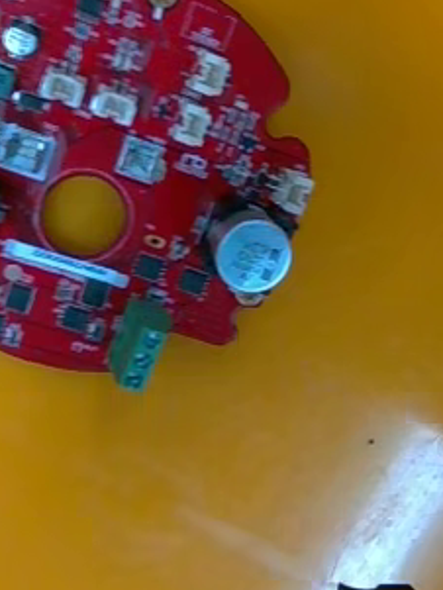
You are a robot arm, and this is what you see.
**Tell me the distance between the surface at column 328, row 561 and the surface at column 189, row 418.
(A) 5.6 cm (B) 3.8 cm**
A

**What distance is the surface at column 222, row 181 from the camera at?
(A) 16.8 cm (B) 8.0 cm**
A

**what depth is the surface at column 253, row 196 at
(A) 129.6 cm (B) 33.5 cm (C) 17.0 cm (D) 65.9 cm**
C

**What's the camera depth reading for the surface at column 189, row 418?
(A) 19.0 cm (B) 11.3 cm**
A

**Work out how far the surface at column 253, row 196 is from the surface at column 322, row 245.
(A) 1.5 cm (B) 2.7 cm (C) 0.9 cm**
B

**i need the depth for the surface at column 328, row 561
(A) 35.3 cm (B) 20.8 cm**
B

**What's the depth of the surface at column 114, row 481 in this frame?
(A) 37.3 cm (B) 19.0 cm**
B

